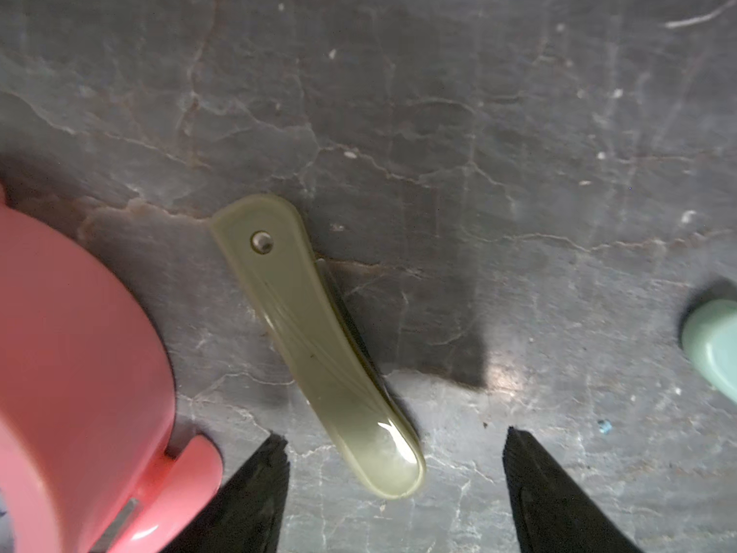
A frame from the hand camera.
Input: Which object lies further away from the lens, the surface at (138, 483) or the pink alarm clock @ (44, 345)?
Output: surface at (138, 483)
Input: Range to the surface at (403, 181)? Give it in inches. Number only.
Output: 3.5
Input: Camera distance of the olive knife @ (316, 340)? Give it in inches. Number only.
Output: 3.7
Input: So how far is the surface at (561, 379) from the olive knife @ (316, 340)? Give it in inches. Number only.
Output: 3.2
